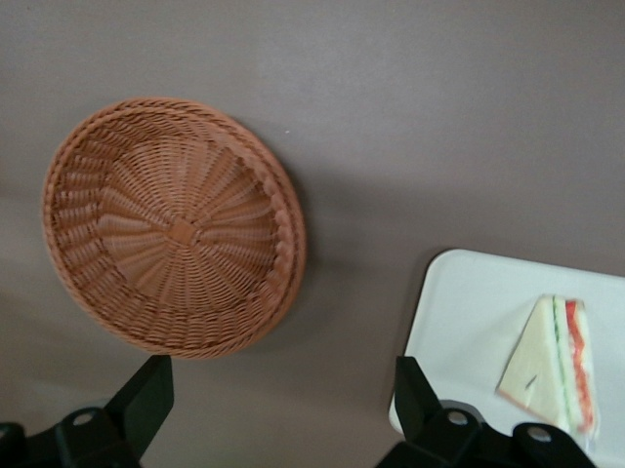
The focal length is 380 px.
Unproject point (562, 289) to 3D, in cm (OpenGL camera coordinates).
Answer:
(28.9, -5.8, -43.9)

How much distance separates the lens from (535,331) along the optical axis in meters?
0.435

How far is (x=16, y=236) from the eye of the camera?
0.482 m

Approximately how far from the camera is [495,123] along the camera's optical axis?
0.395 metres

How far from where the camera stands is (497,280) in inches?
17.41

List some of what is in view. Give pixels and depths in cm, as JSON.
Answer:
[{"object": "sandwich", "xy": [552, 360], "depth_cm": 40.5}, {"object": "reddish-brown wicker basket", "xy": [175, 223], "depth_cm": 44.6}, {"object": "cream tray", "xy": [460, 303], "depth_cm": 45.5}]

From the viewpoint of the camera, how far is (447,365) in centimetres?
48.1

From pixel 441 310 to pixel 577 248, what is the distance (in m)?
0.165

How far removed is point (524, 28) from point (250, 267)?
380mm

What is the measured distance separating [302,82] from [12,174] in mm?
369

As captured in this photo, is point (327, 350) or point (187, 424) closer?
point (327, 350)

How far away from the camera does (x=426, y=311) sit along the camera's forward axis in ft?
1.511

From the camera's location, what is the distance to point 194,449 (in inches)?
22.05

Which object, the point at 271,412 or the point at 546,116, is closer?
the point at 546,116

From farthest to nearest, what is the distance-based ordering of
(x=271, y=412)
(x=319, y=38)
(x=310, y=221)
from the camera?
(x=271, y=412)
(x=310, y=221)
(x=319, y=38)

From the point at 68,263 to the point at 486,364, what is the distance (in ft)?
1.699

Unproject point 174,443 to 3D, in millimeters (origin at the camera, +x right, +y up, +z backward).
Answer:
(-210, -304, -560)

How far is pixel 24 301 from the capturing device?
0.509 m
